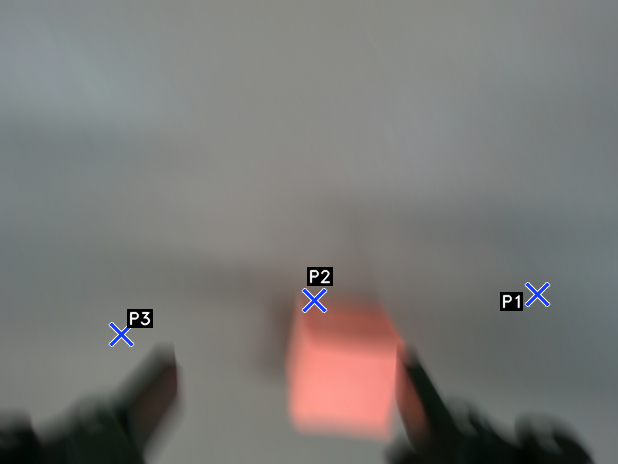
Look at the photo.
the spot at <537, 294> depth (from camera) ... 28.3 cm.
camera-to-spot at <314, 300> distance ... 27.1 cm.
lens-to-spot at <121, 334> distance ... 26.6 cm.
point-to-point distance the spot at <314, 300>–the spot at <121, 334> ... 14.0 cm.
